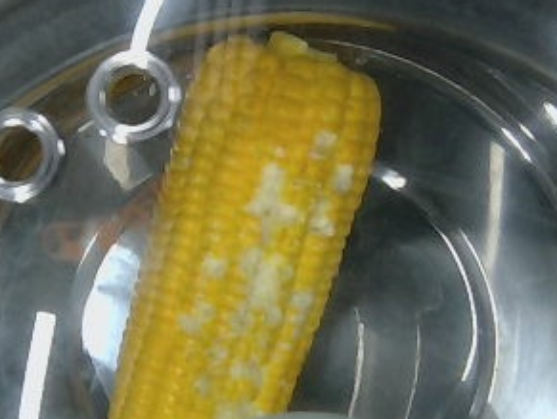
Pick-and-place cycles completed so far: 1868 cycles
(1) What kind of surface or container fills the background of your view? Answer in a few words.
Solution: A shiny metal container
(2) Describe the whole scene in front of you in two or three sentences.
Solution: A yellow ear of corn with whitish patches on its kernels lies at a slant inside a shiny, round metal container. The metal has bright, curved reflections, and two silver rings are visible at the upper left.
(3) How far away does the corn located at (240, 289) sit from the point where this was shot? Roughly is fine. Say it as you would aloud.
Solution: Twenty-three centimetres
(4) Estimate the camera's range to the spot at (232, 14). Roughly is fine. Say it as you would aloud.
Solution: Twenty-one centimetres
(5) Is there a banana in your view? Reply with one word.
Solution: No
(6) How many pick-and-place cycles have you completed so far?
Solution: I have completed 1868 pick-and-place cycles so far.
